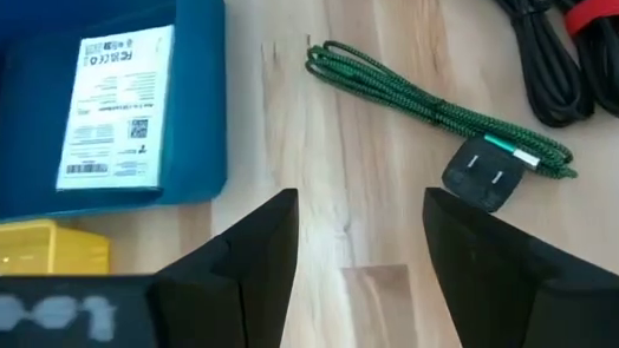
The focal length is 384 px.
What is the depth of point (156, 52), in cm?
26.8
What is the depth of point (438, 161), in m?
0.234
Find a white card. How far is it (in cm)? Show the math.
Position in the image: (121, 106)
Endpoints: (107, 188), (122, 33)
Size in pixels = sqrt((122 - 107)^2 + (188 - 33)^2) = 156 px
Physical size: about 11.4 cm
Depth = focal length * physical size / size in pixels = 384 * 11.4 / 156 = 28.1 cm
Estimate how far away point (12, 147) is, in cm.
33.4
